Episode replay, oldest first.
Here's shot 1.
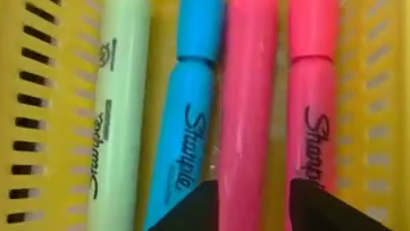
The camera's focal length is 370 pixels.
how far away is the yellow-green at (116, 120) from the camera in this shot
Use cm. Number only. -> 13.4
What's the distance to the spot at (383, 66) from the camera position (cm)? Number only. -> 9.4
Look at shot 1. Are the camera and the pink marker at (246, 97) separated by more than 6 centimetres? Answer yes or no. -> Yes.
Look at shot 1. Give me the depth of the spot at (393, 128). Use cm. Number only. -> 8.6
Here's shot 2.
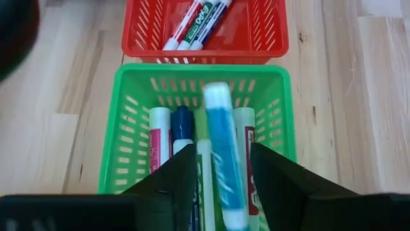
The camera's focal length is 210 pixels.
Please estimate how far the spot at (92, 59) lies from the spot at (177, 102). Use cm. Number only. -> 10.5
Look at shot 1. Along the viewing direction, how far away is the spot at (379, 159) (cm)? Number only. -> 9.3
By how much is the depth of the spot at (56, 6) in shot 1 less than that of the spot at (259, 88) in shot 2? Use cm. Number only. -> 2.5
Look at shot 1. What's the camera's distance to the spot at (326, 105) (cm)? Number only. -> 11.3
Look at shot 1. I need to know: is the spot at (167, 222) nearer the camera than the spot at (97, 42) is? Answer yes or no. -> Yes.
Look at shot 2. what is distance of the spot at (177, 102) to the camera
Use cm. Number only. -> 17.3
